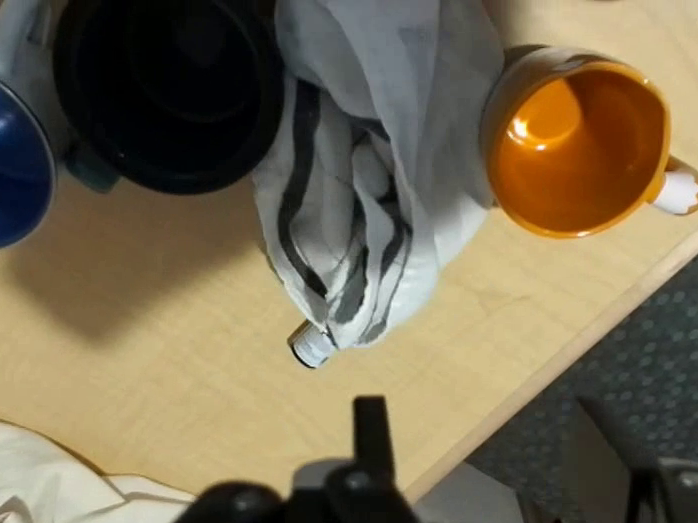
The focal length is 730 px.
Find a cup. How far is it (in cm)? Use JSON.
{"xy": [575, 123], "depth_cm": 42.2}
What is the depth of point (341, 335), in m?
0.409
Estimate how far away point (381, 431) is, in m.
0.147
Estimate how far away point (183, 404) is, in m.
0.548
